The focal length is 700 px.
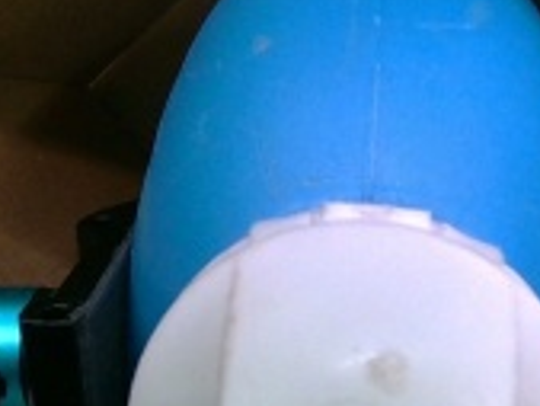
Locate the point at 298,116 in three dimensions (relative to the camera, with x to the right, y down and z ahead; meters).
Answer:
(0.003, -0.010, 0.078)

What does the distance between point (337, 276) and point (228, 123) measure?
2.8cm

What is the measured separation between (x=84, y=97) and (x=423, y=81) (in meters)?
0.172

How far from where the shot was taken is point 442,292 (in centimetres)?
6.1

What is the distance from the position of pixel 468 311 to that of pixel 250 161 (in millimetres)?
30

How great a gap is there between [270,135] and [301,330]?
0.088 ft

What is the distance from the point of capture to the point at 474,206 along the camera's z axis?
73mm

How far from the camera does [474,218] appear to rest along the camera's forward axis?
0.073 m

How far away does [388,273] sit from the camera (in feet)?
0.203

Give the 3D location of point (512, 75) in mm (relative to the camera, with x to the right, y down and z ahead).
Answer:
(29, -15, 84)

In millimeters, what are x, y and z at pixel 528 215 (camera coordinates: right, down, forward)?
(29, 1, 76)

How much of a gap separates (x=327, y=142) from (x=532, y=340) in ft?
0.096

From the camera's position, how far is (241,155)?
7.9 cm

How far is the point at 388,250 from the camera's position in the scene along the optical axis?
0.063 m

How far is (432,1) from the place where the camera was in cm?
8.7

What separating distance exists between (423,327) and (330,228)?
1.3cm

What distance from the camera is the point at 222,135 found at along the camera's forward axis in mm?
82

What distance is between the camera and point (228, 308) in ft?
0.202
